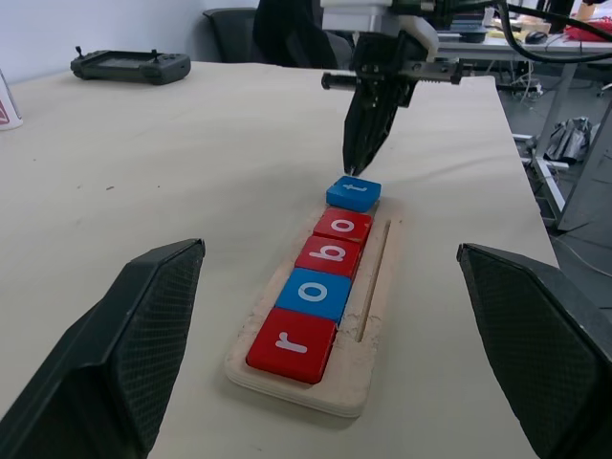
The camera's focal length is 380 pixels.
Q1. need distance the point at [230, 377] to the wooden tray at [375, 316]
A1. 6.6 cm

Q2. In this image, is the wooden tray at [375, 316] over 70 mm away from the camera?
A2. Yes

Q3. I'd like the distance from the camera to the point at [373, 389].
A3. 14.6 cm

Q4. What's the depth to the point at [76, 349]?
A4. 5.7 cm

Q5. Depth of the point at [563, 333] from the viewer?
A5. 6.2 cm

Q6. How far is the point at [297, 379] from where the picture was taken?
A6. 14.0 cm

